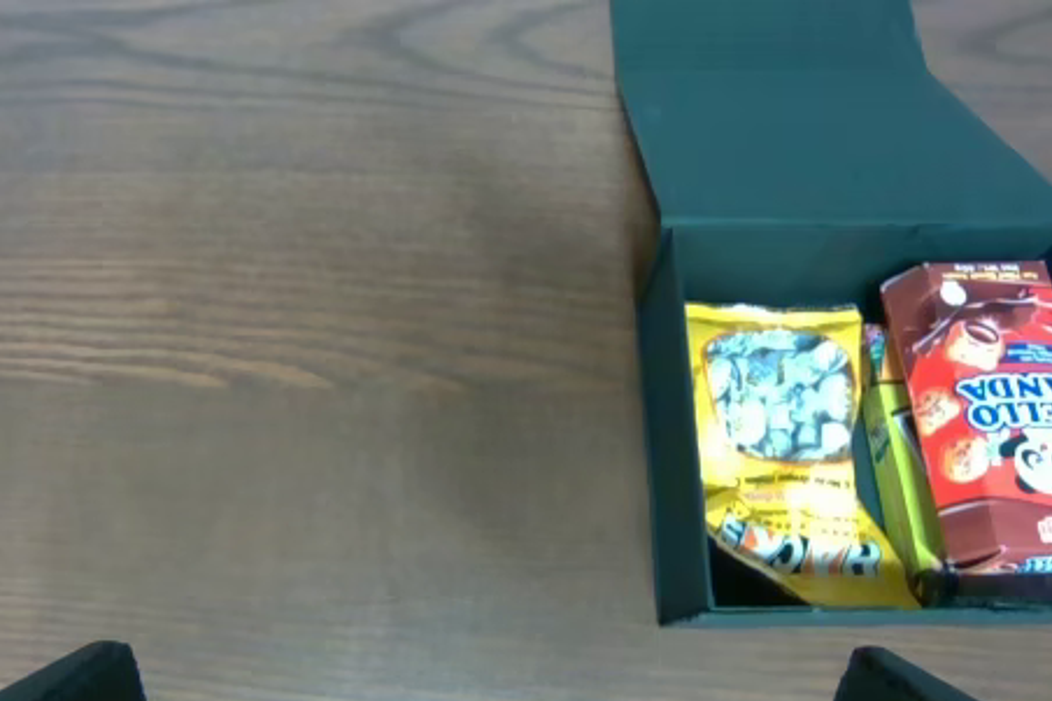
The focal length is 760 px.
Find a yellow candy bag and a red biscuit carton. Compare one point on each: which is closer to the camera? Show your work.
Yellow candy bag: at (778, 359), depth ≈ 38.1 cm
Red biscuit carton: at (1025, 485), depth ≈ 31.2 cm
Depths: 31.2 < 38.1
Closer to the camera: red biscuit carton
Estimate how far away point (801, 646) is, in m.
0.37
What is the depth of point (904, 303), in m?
0.36
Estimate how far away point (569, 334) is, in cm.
42.7
